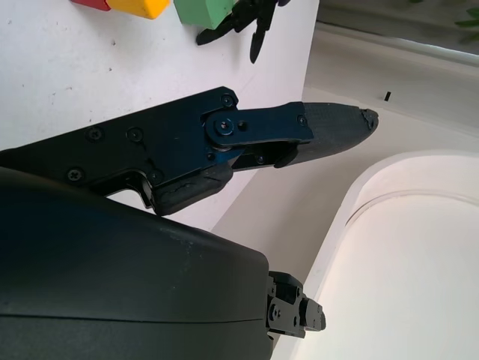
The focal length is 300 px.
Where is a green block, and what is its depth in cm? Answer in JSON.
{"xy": [206, 14], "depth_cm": 33.2}
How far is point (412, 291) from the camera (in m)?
0.94
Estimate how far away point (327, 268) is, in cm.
78.2
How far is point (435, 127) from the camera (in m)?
1.61
